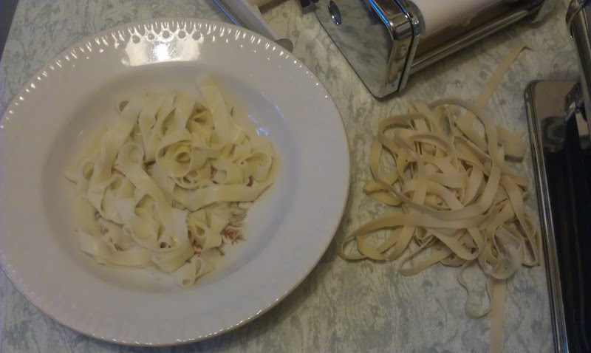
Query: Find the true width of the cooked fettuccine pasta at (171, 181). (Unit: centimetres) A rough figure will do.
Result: 14cm
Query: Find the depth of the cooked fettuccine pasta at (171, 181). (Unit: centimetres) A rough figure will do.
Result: 48cm
